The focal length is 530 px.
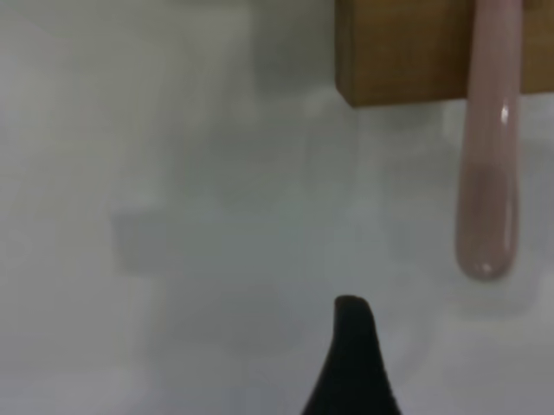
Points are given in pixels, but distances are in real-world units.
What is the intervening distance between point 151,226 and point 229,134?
0.136 feet

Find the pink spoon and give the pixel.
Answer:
(491, 174)

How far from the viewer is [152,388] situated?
0.200 m

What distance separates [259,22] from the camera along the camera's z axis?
0.515ft

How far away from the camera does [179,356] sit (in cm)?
19.6

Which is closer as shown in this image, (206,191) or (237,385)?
(206,191)

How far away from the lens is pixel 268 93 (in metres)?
0.164

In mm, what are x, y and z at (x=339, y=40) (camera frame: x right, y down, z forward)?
(16, -48, 148)

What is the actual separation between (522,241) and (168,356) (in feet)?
0.433

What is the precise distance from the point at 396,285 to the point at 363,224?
27mm

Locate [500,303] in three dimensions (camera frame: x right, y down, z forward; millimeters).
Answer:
(78, 32, 192)

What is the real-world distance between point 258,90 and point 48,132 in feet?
0.218

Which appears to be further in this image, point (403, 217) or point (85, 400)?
point (85, 400)

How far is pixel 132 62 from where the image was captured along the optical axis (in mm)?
160

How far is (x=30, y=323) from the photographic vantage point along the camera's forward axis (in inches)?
7.45

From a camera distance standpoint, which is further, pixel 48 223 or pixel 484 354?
pixel 484 354

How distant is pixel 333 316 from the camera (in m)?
0.192

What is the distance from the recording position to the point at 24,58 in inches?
6.25
